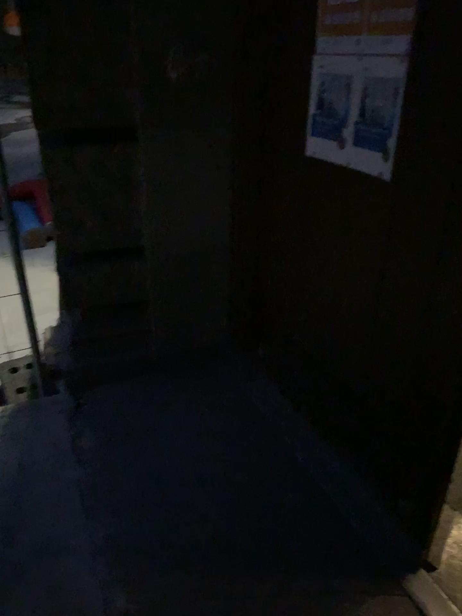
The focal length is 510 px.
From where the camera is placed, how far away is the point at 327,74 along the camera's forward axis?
63.1 inches

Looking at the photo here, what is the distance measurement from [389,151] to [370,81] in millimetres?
212

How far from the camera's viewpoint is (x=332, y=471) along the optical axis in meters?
1.91

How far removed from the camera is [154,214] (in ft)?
7.17

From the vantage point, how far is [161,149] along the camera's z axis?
2061mm

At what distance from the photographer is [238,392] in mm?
2387

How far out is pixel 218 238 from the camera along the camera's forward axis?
2318mm

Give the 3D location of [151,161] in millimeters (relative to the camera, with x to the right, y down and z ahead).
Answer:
(-319, -569, 2076)

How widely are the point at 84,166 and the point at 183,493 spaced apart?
133 cm

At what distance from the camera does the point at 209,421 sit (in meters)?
2.20

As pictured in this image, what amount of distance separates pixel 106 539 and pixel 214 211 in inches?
53.1

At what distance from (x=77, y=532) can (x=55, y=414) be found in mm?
671

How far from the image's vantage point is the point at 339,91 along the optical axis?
5.11 ft

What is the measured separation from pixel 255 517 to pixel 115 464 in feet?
1.92

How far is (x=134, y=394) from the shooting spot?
2.37 m

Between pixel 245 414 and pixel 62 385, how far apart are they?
0.89m

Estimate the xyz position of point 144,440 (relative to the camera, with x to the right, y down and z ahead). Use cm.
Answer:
(-35, 57, 209)

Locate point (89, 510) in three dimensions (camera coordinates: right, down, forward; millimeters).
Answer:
(-491, 727, 1779)
